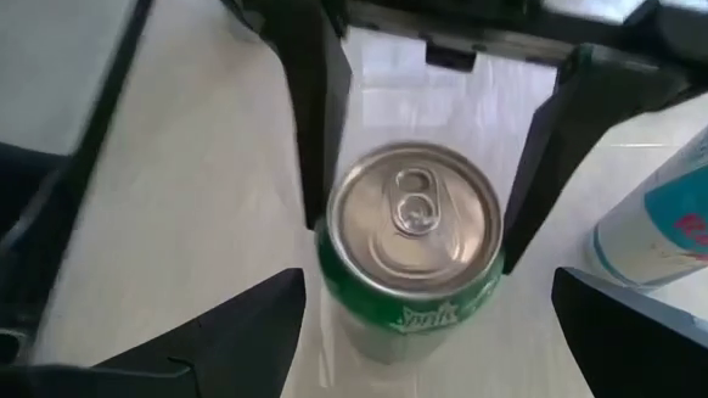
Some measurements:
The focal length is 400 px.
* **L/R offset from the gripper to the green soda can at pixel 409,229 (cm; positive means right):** -0.7
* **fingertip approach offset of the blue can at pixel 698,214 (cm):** 6.3
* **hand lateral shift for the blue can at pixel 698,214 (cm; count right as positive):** 12.0
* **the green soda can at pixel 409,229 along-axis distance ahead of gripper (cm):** 1.6
